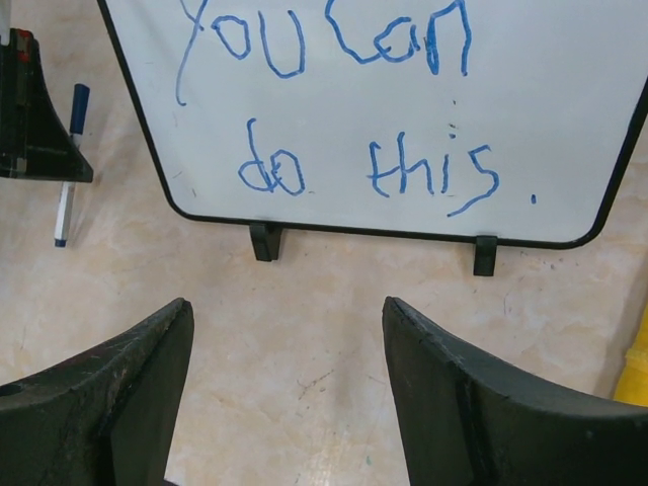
the surface at [550, 367] range from camera: 290 mm
the surface at [500, 135] camera depth: 247 mm
range to the surface at [79, 172]: 362 mm
line length the surface at [239, 39] to the surface at [181, 189]: 125 mm
the surface at [462, 377] range from camera: 84 mm
the surface at [181, 189] depth: 328 mm
depth reading for the surface at [239, 39]: 247 mm
the surface at [603, 323] depth: 292 mm
